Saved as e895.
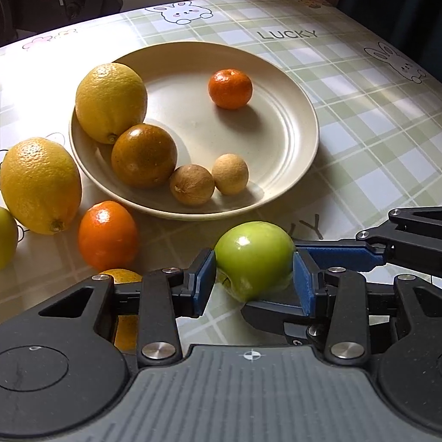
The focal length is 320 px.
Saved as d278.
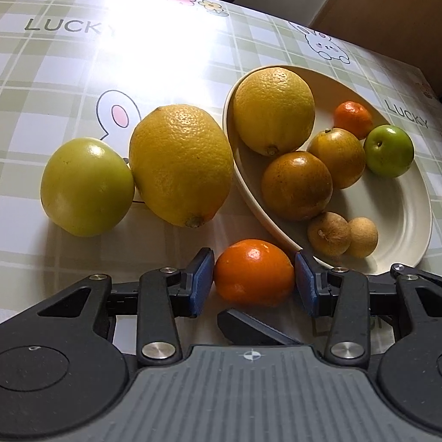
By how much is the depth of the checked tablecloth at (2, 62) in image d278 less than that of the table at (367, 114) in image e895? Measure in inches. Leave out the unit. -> 5.6
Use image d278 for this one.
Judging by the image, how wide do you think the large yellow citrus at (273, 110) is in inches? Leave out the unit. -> 2.3
